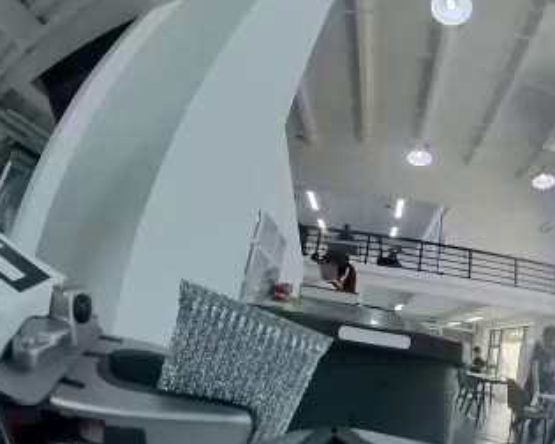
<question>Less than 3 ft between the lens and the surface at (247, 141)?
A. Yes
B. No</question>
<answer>A</answer>
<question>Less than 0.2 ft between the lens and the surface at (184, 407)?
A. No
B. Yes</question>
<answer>A</answer>
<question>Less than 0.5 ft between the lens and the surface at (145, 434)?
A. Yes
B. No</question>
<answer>A</answer>
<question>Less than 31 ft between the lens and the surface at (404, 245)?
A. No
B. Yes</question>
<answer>B</answer>
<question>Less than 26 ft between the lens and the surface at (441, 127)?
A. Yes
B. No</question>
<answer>A</answer>
